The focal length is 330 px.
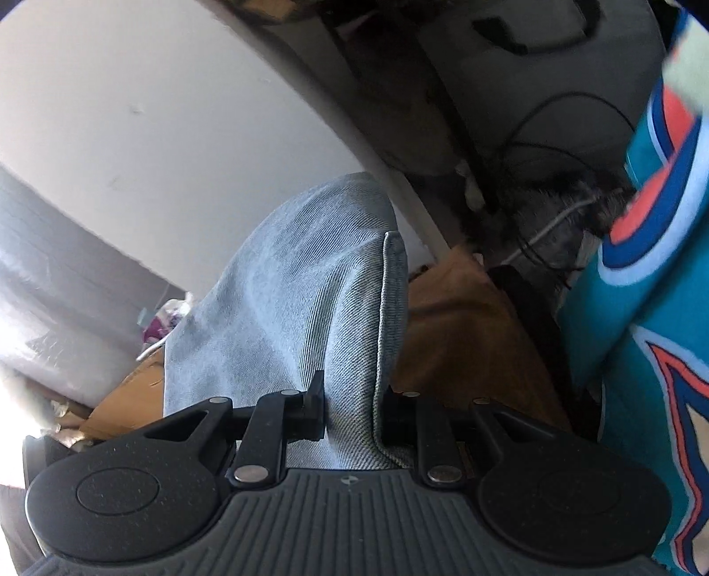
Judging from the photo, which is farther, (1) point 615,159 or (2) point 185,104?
(1) point 615,159

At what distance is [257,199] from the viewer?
0.283 m

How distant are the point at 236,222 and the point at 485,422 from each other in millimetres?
284

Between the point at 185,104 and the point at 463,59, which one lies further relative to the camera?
the point at 463,59

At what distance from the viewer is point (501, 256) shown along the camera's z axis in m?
0.431

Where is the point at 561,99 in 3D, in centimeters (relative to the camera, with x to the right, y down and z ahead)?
(28.3, -27.5, 31.9)

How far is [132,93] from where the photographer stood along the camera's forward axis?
6.97 inches

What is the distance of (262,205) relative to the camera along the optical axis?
28.9 cm

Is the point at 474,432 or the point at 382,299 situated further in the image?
the point at 382,299

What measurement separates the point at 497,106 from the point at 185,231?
1.384 feet

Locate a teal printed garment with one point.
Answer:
(656, 310)

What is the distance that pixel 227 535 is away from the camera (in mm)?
40

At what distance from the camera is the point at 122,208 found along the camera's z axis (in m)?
0.250

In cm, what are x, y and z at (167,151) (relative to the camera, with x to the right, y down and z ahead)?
(-15.6, -12.7, 22.5)

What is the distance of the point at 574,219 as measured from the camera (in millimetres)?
378

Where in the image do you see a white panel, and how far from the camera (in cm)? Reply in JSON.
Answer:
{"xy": [155, 133], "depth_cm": 20.9}

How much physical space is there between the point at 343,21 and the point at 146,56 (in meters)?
0.521

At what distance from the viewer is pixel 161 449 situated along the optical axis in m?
0.059

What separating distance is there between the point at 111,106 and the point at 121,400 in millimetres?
621
